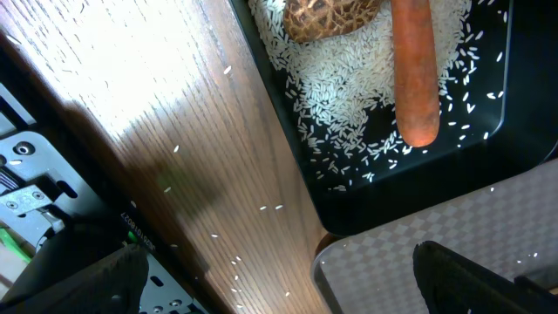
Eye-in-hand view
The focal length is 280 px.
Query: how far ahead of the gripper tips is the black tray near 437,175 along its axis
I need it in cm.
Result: Roughly 14.2 cm ahead of the tips.
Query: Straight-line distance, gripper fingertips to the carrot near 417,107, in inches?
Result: Around 5.8 in, I'd say.
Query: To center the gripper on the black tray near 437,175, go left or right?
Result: Right, I think.
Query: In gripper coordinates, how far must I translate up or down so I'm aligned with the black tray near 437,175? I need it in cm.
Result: Move 4.9 cm down.
